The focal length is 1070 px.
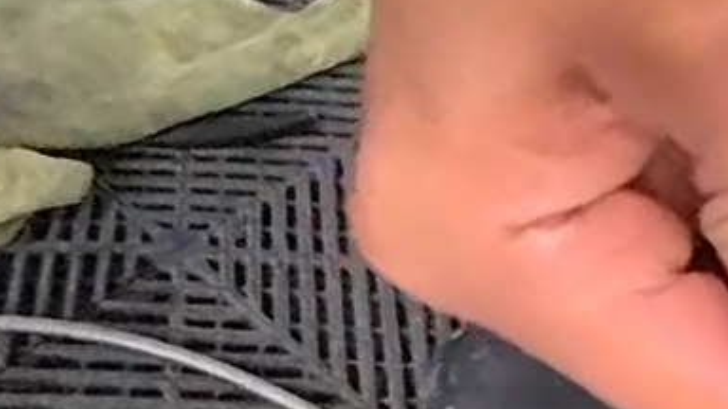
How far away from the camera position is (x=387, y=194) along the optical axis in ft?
0.42

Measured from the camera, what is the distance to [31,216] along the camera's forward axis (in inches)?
19.82

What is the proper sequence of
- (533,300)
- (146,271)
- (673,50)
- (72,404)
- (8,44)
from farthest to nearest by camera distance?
1. (8,44)
2. (146,271)
3. (72,404)
4. (533,300)
5. (673,50)

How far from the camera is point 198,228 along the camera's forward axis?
53.2cm

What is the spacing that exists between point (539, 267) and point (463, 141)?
0.02 metres

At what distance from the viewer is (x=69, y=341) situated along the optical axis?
467 millimetres

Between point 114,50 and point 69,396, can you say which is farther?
point 114,50

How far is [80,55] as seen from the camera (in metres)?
0.58

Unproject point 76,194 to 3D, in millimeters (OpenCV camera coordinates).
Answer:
(-140, -5, 515)

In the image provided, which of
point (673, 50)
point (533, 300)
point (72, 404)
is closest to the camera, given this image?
point (673, 50)

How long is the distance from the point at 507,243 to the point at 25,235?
42.3 centimetres

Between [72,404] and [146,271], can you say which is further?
[146,271]

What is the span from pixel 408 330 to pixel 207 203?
123 mm

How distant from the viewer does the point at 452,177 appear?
12.1 centimetres

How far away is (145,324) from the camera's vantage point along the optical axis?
485mm

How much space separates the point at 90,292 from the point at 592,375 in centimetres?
39.8

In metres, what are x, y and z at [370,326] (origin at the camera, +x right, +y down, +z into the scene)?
(0.003, 0.058, 0.510)

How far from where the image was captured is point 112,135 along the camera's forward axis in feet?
1.78

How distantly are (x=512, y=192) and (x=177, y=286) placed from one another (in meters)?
0.40

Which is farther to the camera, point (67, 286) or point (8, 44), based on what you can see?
point (8, 44)

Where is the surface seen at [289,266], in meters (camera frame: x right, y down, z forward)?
(-0.037, 0.030, 0.525)

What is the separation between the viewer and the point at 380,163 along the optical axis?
127 millimetres

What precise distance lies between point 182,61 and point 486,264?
49.8 centimetres
